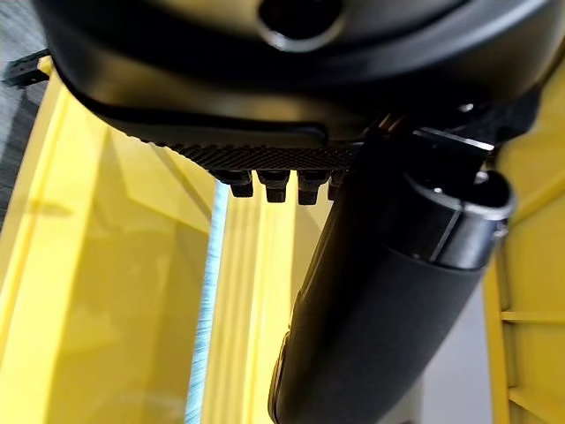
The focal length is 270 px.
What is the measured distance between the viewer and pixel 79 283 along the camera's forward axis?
46.4 centimetres

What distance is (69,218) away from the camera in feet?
1.478

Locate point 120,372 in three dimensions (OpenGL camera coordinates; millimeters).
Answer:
(-364, -306, -549)

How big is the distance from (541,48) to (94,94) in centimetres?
7.7

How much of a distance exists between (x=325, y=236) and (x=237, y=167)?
0.165 feet

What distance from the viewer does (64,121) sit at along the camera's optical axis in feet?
1.462

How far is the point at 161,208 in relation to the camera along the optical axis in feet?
2.098

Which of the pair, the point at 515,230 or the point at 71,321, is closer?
the point at 71,321

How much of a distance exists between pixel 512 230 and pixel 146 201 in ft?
2.573

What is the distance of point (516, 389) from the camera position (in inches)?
18.91

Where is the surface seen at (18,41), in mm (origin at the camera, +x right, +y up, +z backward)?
(-566, 367, -517)

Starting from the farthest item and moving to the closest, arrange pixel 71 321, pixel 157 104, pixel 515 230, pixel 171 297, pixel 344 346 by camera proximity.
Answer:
pixel 171 297
pixel 515 230
pixel 71 321
pixel 344 346
pixel 157 104

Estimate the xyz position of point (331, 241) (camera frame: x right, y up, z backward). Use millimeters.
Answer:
(9, -5, -68)

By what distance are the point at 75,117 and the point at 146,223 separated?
235mm

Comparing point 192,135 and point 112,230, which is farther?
point 112,230

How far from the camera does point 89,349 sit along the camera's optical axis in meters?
0.484

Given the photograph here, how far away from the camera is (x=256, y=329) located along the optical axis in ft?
0.893

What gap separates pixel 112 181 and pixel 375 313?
60.4 centimetres

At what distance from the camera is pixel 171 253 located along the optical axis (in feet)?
2.216

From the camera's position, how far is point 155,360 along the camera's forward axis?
636mm

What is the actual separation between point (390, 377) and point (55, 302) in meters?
0.556

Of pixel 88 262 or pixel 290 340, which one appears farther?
pixel 88 262

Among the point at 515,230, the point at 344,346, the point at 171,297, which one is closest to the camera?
the point at 344,346
